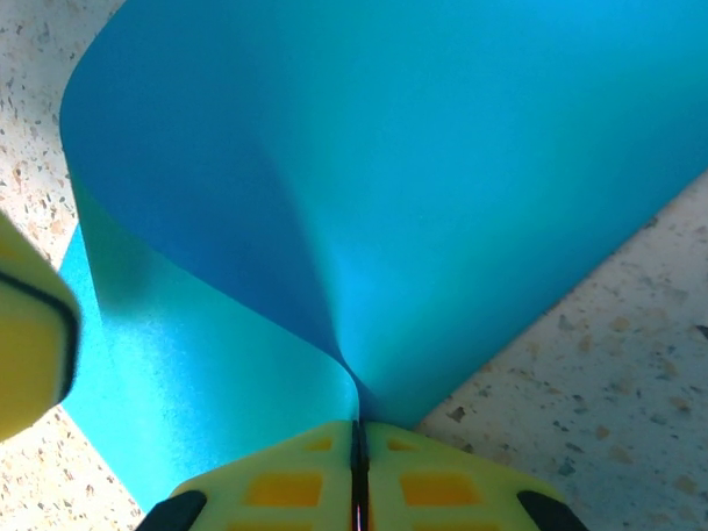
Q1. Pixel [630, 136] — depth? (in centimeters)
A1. Estimated at 6.3 centimeters.

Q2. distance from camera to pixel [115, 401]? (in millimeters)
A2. Estimated at 126 millimeters.

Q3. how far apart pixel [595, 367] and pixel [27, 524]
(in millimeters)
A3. Straight line: 202 millimeters.

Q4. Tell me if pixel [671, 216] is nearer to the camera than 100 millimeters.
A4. Yes

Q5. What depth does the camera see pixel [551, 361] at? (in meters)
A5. Depth: 0.074 meters.

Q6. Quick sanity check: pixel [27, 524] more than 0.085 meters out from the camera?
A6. Yes

